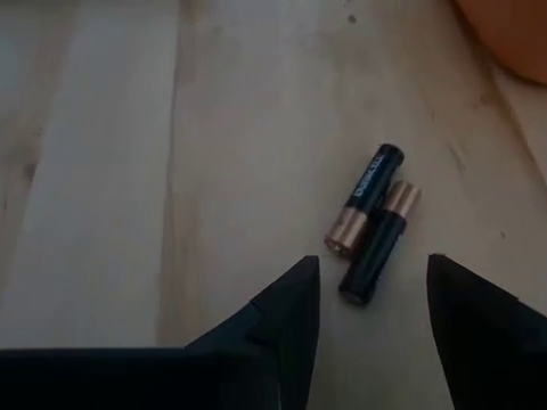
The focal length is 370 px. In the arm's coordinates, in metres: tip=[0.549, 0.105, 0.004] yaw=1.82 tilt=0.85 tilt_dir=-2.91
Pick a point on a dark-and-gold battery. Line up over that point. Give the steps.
Dark-and-gold battery: at (345, 234)
Where the gripper would land: (365, 273)
Error right in the image ≈ -0.006 m
Error up in the image ≈ 0.013 m
Image right, in the arm's axes = (cos(yaw), sin(yaw)) = (cos(1.82), sin(1.82)) = (-0.247, 0.969)
Image up, in the arm's axes = (-sin(yaw), cos(yaw)) = (-0.969, -0.247)
Move = error right · image right + error up · image up = -0.006 · (-0.247, 0.969) + 0.013 · (-0.969, -0.247) = (-0.011, -0.009) m
New position = tip + move = (0.549, 0.105) + (-0.011, -0.009) = (0.538, 0.096) m
Distance to move = √((-0.011)² + (-0.009)²) = 0.014 m
Lined up already (within 0.02 m)? 0.014 < 0.02, so yes
